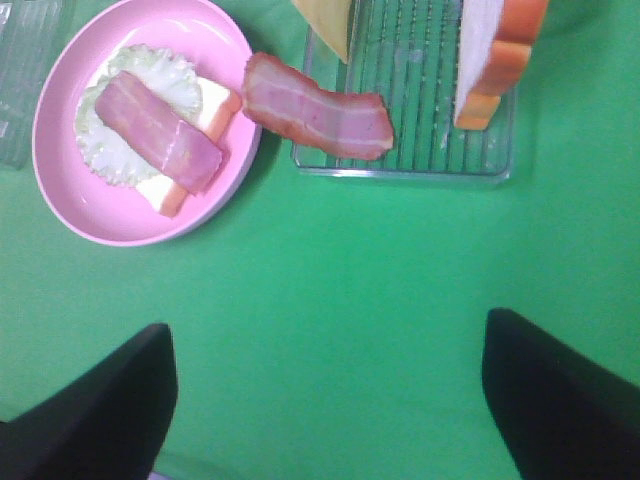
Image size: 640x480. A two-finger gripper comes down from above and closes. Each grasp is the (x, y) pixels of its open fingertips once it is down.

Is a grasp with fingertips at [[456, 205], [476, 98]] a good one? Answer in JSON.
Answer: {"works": false, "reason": "off_balance"}

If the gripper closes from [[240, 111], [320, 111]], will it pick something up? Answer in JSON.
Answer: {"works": true}

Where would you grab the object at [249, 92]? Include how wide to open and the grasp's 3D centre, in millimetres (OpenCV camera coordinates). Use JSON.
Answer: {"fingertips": [[253, 155], [280, 45]], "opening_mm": 75, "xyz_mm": [-34, -79, 323]}

